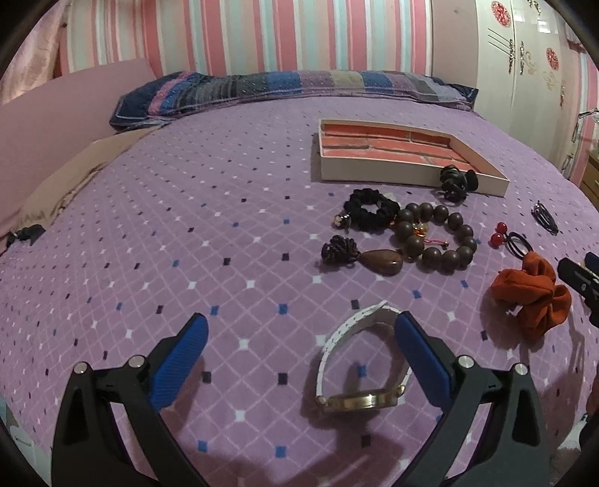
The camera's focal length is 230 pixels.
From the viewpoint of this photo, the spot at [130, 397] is 45 mm away.
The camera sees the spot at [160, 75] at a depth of 1218 mm.
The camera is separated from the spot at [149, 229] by 246 mm.
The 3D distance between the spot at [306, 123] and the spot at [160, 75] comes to 1701 mm.
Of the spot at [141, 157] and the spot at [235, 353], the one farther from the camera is the spot at [141, 157].
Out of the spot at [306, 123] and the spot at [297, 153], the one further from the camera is the spot at [306, 123].
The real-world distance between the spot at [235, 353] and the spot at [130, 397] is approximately 101 mm.
